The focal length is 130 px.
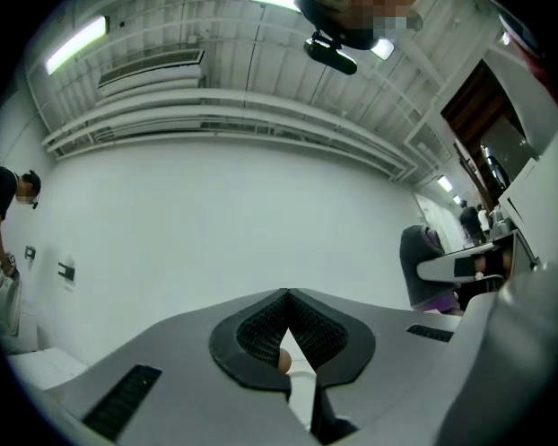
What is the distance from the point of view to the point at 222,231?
0.845m

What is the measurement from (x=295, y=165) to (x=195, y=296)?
1.373 m

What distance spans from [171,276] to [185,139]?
1363 mm

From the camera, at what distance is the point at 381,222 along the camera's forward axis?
127.5cm

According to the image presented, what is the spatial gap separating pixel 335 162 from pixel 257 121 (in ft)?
3.475

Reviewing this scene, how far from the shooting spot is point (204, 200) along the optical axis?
0.914m

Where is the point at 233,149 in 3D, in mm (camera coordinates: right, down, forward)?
(-457, -737, 1226)

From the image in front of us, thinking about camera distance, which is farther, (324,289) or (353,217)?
(353,217)

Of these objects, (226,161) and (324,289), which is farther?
(226,161)

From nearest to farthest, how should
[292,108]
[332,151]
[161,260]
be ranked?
[161,260] → [292,108] → [332,151]

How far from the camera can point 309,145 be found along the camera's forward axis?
1335mm

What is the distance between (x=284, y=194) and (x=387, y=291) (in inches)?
48.42

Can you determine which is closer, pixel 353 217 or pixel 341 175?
pixel 353 217

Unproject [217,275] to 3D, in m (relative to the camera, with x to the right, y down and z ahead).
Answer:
(-0.355, 0.300, 0.718)

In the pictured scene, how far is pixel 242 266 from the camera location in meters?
0.780

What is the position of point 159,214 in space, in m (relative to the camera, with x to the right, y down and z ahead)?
(-0.836, -0.055, 0.771)

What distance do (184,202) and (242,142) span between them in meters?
0.894

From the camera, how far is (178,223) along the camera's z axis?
2.584 feet

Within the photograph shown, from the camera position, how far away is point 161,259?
0.653m

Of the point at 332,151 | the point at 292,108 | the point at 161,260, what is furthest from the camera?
the point at 332,151

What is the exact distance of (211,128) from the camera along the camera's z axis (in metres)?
1.152

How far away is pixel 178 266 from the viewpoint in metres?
0.670

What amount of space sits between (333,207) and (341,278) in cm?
62.1
